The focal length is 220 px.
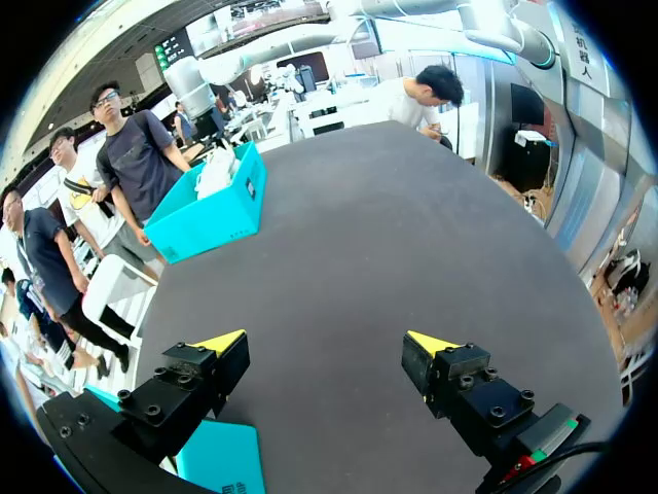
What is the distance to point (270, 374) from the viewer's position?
27.1 centimetres

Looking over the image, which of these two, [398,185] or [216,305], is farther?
[398,185]

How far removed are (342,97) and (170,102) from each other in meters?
6.223

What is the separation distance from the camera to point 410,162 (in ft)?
1.910

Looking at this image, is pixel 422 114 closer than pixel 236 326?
No

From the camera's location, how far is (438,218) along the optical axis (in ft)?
1.317

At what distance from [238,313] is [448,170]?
62.9cm

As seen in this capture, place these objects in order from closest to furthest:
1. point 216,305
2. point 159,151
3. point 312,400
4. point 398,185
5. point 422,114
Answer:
point 312,400, point 216,305, point 398,185, point 159,151, point 422,114

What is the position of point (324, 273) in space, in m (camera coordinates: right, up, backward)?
(-0.005, -0.037, -0.377)

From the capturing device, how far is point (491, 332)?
0.229 meters

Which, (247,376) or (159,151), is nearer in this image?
(247,376)

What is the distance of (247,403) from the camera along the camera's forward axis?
9.51 inches

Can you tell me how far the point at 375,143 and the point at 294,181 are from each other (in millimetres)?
349

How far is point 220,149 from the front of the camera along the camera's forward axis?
53.9 cm

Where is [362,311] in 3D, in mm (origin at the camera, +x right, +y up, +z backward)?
(52, -88, -311)

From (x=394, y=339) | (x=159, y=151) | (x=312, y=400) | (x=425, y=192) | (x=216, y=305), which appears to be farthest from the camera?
(x=159, y=151)

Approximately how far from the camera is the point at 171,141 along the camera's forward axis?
0.871 metres

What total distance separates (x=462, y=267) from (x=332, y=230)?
26.3cm

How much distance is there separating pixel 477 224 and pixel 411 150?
39.1cm

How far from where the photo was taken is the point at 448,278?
1.015 feet

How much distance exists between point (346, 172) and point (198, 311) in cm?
53.1

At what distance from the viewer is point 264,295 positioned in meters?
0.371

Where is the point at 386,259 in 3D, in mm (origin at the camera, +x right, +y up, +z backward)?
(102, -14, -366)
